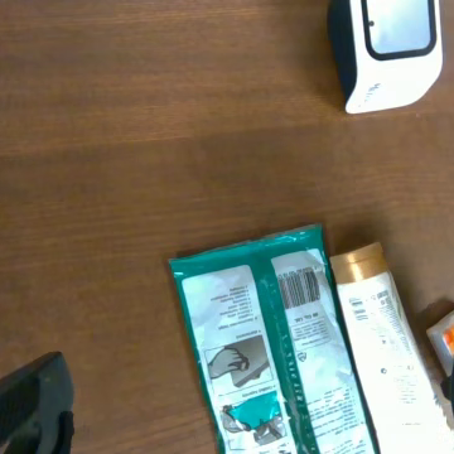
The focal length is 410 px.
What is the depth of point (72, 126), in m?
0.366
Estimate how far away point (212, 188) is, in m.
0.383
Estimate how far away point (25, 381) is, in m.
0.078
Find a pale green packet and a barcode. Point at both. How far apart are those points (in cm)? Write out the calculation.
Pale green packet: at (254, 285), depth ≈ 36.4 cm
Barcode: at (298, 283), depth ≈ 37.3 cm
Difference across the image ≈ 4.0 cm
Depth difference = 37.3 - 36.4 = 0.9 cm
Distance = √(difference across the image² + depth difference²) = √(4.0² + 0.9²) = 4.1 cm
